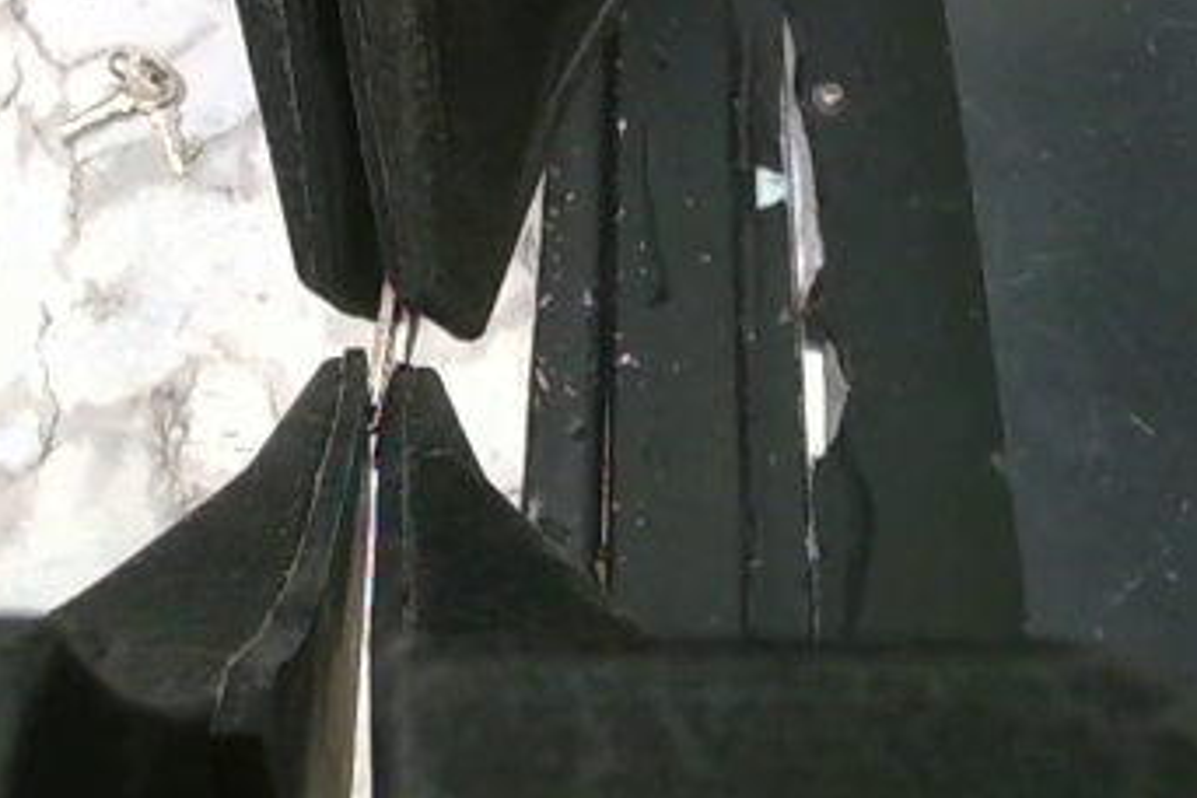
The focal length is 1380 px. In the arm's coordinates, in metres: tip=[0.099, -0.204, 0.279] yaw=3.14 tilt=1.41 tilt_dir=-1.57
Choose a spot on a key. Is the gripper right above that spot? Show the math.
Key: pixel (390, 323)
Where the gripper would land: (420, 785)
Gap right in the picture: about 0.001 m
Gap up in the picture: about 0.005 m
Picture right, in the arm's axes = (cos(yaw), sin(yaw)) = (cos(3.14), sin(3.14)) = (-1.000, 0.002)
Picture up, in the arm's axes = (-sin(yaw), cos(yaw)) = (-0.002, -1.000)
Move = gap right * picture right + gap up * picture up = 0.001 * (-1.000, 0.002) + 0.005 * (-0.002, -1.000) = (-0.001, -0.005) m
New position = tip + move = (0.099, -0.204) + (-0.001, -0.005) = (0.098, -0.209) m
Length of the move = sqrt((-0.001)^2 + (-0.005)^2) = 0.005 m
Lined up (within 0.02 m)? 0.005 < 0.02, so yes
